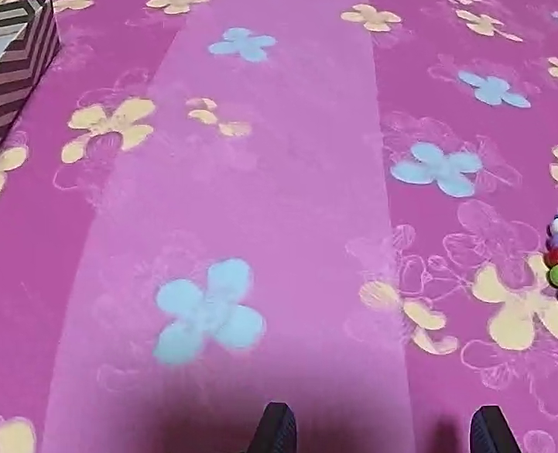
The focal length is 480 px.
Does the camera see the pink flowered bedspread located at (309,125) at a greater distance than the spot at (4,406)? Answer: yes
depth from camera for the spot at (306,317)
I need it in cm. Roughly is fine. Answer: Maybe 15 cm.
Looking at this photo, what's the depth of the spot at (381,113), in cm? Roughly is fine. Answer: Depth: 23 cm.
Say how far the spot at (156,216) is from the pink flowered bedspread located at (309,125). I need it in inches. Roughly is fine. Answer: They're about 3 in apart.
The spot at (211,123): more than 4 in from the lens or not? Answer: yes
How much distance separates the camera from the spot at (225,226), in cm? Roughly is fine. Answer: It's roughly 17 cm from the lens.
